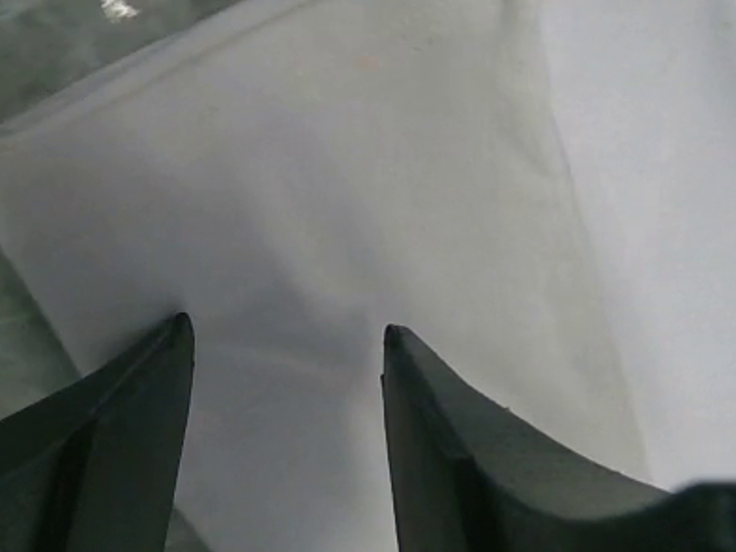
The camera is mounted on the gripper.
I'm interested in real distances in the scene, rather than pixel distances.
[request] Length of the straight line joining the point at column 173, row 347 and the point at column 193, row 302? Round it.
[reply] 1 inch.
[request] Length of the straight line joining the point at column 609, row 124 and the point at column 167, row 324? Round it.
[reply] 5 inches.
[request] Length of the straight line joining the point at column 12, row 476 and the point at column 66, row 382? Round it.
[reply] 3 inches.
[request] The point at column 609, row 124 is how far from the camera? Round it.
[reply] 7 inches.
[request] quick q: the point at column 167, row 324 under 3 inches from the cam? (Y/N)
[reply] N.
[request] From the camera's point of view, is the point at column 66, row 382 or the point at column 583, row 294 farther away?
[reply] The point at column 583, row 294.
